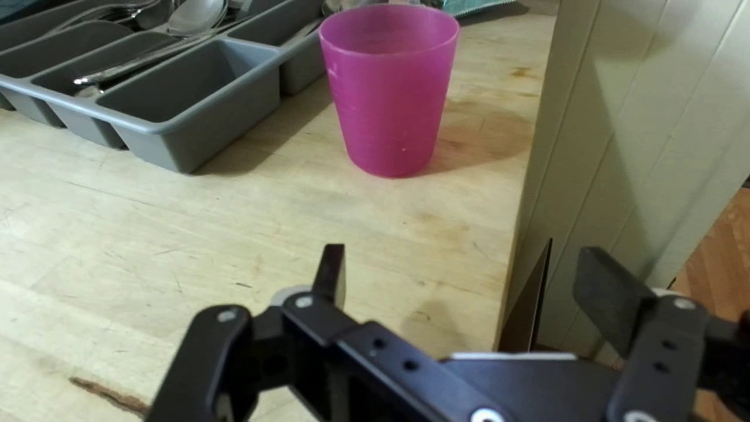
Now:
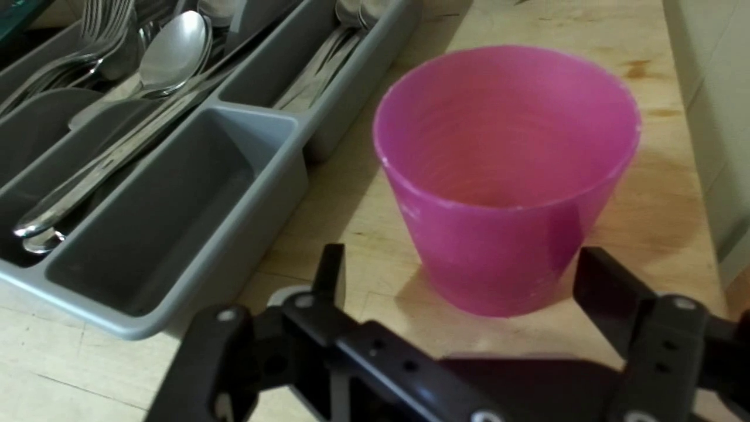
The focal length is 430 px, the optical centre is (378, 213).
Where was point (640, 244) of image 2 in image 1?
[486, 154]
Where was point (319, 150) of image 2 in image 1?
[291, 84]
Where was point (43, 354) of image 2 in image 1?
[70, 172]
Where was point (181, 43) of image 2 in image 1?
[204, 6]
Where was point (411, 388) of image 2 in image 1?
on the gripper
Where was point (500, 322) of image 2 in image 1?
[386, 180]
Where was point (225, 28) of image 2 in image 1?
[237, 9]
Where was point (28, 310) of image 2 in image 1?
[61, 150]
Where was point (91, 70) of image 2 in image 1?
[132, 16]
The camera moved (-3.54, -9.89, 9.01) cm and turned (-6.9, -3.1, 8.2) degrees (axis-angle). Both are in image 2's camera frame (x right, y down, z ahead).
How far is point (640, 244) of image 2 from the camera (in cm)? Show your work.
Match in image 1: (486, 154)
Lens distortion: small
Without the rotation = (486, 154) rotated by (6.9, 3.1, -8.2) degrees = (501, 82)
Parallax in y = 82 - 244 = -162 px
Pixels from centre = 82 - 213 = -131 px
Depth = (focal length × move down - pixels from centre × move ahead) / parallax = (430 × (-9.89) - (-131) × 9.01) / (-162) = (-4252.7 - (-1180.31)) / (-162) = -3072.39 / (-162) = 19.0 cm
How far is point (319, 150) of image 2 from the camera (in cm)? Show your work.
Match in image 1: (291, 84)
Lens distortion: small
Without the rotation = (291, 84) rotated by (6.9, 3.1, -8.2) degrees = (290, 40)
Parallax in y = 40 - 150 = -110 px
Pixels from centre = 40 - 213 = -173 px
Depth = (focal length × move down - pixels from centre × move ahead) / parallax = (430 × (-9.89) - (-173) × 9.01) / (-110) = (-4252.7 - (-1558.73)) / (-110) = -2693.97 / (-110) = 24.5 cm
